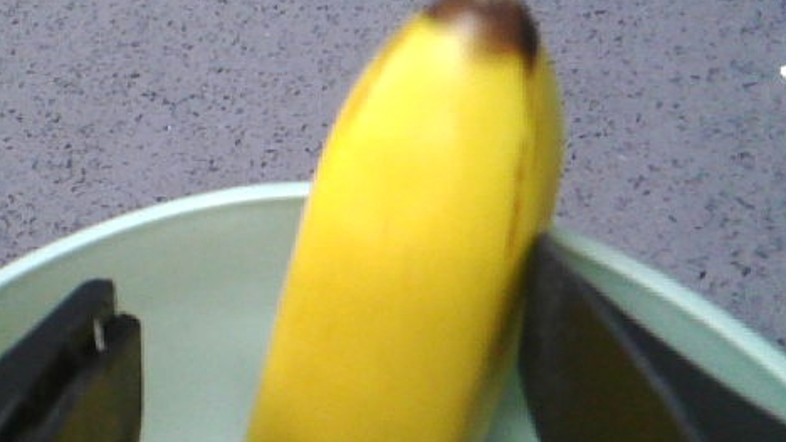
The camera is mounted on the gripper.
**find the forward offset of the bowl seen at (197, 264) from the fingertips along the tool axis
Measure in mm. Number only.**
40

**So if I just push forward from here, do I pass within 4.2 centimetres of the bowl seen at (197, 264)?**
yes

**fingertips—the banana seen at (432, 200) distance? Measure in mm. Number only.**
24

